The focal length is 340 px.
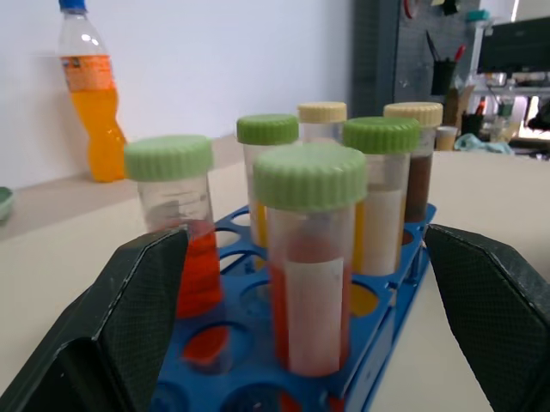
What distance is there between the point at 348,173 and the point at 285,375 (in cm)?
7.8

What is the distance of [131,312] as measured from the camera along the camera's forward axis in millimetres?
64

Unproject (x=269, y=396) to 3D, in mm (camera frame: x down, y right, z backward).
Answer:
(66, -2, -116)

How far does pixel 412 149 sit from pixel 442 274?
0.244ft

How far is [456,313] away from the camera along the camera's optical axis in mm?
84

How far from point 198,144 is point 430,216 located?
0.580ft

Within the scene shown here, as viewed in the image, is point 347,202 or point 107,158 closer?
point 347,202

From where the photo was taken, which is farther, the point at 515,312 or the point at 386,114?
the point at 386,114

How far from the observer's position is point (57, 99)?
504mm

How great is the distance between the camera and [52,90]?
498 mm

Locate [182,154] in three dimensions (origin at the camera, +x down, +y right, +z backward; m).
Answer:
(-0.019, -0.034, -0.125)

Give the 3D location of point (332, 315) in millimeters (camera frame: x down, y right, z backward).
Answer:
(36, 19, -113)

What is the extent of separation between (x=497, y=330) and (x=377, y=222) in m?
0.094

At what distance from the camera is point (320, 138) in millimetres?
242

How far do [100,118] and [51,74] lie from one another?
0.106m

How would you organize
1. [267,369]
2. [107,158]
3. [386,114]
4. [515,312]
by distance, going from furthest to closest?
1. [107,158]
2. [386,114]
3. [267,369]
4. [515,312]

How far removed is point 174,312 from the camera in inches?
3.42

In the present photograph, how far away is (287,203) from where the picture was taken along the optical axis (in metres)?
0.088

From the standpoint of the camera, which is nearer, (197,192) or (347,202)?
(347,202)

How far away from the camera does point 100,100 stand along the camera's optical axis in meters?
0.470

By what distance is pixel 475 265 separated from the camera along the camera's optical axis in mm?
75

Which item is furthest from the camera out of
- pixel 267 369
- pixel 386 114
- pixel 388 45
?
pixel 388 45
